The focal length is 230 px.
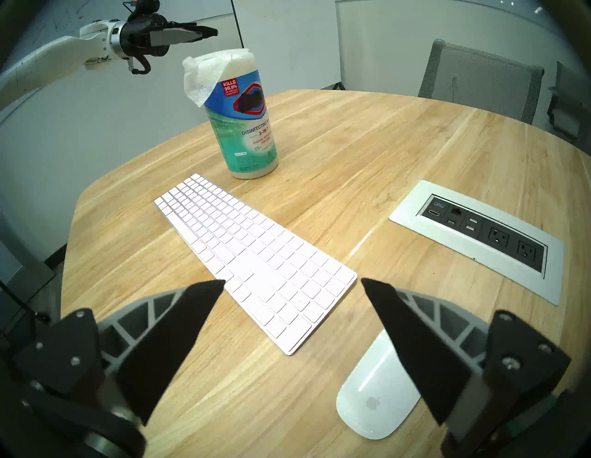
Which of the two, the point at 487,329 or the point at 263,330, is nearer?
the point at 487,329

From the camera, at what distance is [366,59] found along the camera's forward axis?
2.235 meters

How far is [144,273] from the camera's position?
314 mm

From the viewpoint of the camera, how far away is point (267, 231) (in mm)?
326

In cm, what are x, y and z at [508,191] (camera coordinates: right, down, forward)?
(36.4, -5.4, 31.7)

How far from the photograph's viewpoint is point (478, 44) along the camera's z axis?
1399 millimetres

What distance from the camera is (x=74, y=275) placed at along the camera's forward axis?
13.16 inches

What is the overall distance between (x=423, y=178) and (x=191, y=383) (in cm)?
44.1

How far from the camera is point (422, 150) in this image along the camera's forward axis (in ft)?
1.425

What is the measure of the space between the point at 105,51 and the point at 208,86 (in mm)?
264

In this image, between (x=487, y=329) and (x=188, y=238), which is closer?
(x=487, y=329)

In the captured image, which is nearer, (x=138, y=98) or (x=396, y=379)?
(x=396, y=379)

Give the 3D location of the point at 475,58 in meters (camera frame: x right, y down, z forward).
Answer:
(0.648, -0.584, 0.613)

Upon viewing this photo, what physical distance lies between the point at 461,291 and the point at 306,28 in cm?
253.5

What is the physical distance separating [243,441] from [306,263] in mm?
191

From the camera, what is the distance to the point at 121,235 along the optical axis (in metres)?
0.393

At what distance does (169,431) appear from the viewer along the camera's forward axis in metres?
0.166

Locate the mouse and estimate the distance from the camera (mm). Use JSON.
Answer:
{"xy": [377, 399], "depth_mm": 160}
